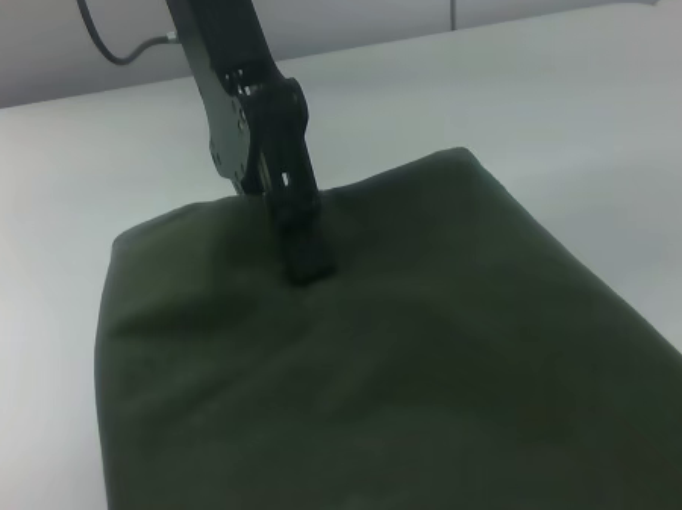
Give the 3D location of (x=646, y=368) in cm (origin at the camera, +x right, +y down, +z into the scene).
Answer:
(11.4, 4.3, 34.5)

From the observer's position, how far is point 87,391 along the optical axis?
375 millimetres

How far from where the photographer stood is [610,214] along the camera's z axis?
0.459m

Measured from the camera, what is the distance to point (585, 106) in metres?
0.584

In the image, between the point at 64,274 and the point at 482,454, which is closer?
the point at 482,454

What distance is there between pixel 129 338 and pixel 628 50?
44.7cm

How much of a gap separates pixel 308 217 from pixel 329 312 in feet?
0.172

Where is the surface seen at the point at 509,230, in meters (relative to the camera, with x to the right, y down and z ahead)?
(0.080, -0.011, 0.437)

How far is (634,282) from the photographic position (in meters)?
0.402

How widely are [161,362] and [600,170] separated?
10.57 inches

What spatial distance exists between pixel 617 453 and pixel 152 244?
0.794ft

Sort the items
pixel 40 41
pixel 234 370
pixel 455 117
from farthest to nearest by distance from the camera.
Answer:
pixel 40 41 → pixel 455 117 → pixel 234 370

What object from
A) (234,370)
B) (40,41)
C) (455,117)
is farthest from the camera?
(40,41)

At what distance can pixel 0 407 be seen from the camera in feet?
1.212

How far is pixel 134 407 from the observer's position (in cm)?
34.2

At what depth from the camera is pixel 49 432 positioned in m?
0.353

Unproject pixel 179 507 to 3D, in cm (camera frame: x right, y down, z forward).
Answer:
(-5.3, 8.2, 29.6)

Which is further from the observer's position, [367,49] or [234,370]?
[367,49]

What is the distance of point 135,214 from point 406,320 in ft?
0.655

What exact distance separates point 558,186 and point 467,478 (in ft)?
0.759

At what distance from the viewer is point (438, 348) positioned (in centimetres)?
36.2

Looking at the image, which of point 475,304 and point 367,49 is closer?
point 475,304

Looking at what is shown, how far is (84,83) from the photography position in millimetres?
739
